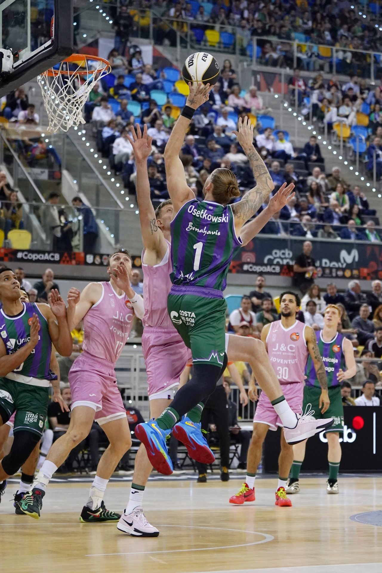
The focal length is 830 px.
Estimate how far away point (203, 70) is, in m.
6.031
